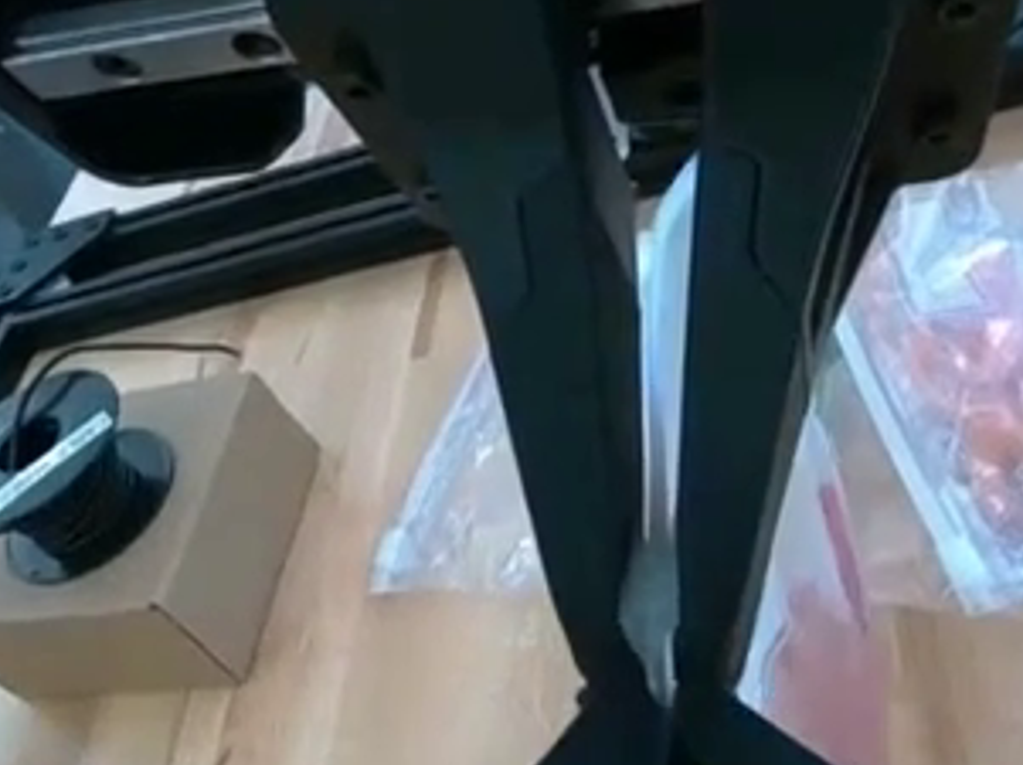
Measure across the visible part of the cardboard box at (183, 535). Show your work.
Actual span ≈ 14.2 cm
Endpoints: (20, 696), (297, 425)
Span in the image = √((297 - 20)² + (696 - 425)²) = 388 px
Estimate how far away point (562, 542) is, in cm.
10.6
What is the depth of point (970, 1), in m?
0.11
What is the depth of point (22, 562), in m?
0.37
